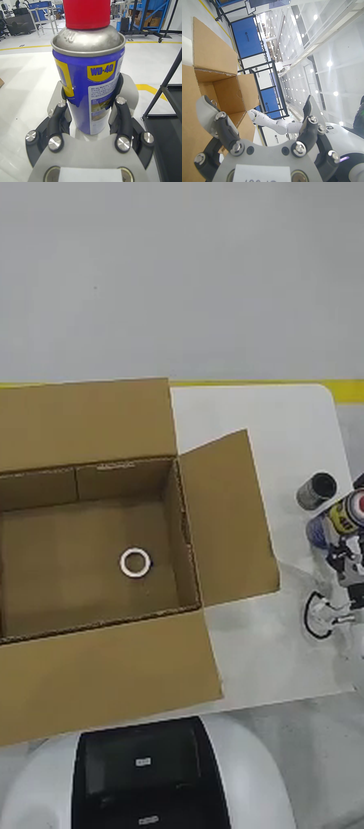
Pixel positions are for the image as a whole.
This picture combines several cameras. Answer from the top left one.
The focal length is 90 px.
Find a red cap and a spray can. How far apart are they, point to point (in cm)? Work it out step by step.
Red cap: at (86, 6), depth ≈ 5.7 cm
Spray can: at (88, 65), depth ≈ 6.5 cm
Difference in the image plane ≈ 3.8 cm
Depth difference = 6.5 - 5.7 = 0.8 cm
Straight-line distance = sqrt(difference in the image plane^2 + depth difference^2) = sqrt(3.8^2 + 0.8^2) = 3.9 cm
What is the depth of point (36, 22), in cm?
292.2
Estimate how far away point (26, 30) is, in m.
3.456
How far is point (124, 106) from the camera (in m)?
0.079
